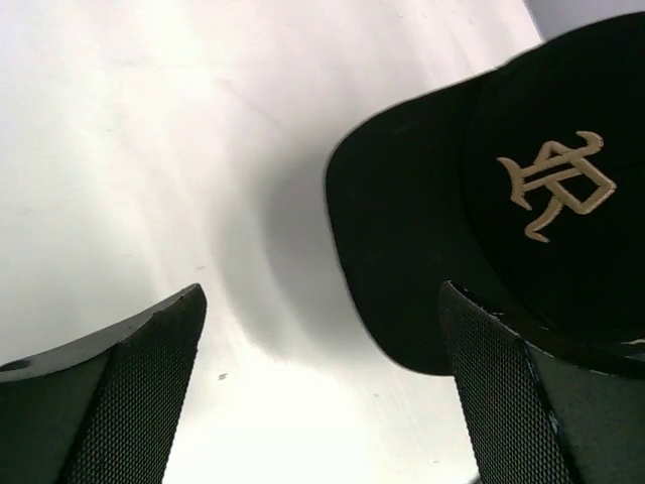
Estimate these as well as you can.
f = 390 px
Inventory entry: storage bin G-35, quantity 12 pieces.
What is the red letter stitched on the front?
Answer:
The stitching is tan, not red; it's an R.
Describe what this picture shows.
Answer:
A black baseball cap with a tan letter on its front lies on a whitish surface, with two dark textured gripper fingers at the bottom of the view.
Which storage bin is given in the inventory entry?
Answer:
Bin G-35
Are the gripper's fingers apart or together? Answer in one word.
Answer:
Apart
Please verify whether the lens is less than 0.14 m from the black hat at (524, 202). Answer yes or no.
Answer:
No
